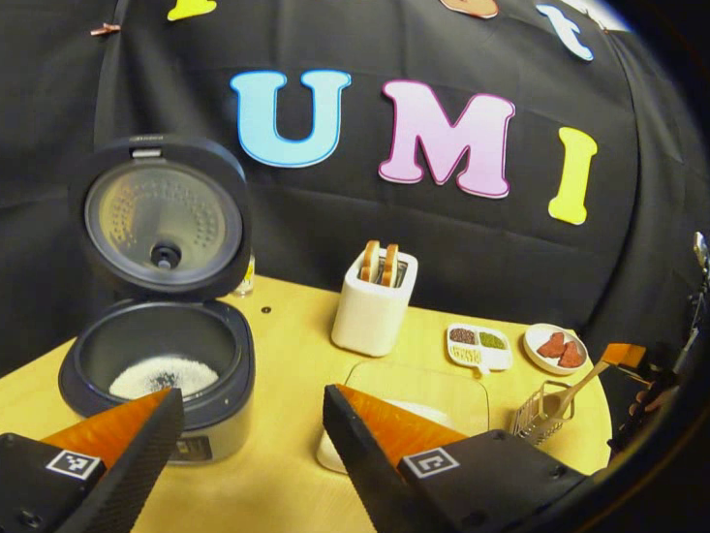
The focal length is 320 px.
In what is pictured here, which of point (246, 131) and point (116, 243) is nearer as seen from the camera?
point (116, 243)

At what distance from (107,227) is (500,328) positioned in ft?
2.854

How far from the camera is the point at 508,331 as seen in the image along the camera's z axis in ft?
2.411

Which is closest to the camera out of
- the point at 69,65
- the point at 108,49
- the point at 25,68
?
the point at 25,68

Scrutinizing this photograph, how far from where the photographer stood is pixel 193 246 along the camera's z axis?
1.162 feet

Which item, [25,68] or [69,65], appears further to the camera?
[69,65]

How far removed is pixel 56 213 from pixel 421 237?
1063mm

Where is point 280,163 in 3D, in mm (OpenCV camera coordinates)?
(-184, -309, 756)

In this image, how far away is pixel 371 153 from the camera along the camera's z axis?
2.444 feet

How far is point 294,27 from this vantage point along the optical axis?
59.6cm

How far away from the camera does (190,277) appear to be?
37.5 cm

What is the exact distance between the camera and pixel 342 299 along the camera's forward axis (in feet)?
1.877

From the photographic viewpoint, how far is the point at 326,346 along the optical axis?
0.598 metres

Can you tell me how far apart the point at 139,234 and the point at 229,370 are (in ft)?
0.741

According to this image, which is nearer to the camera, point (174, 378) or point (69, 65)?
point (174, 378)

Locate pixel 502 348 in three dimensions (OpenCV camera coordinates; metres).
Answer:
(0.362, 0.211, 0.648)

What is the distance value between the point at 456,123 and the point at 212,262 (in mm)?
694

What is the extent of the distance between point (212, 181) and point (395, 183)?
55.9cm

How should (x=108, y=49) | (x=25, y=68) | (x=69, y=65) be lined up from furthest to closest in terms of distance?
(x=108, y=49) > (x=69, y=65) > (x=25, y=68)

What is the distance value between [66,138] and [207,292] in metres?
0.793

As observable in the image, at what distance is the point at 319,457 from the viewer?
0.334m

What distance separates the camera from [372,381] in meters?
0.527

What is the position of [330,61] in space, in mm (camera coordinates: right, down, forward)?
(-11, -595, 644)
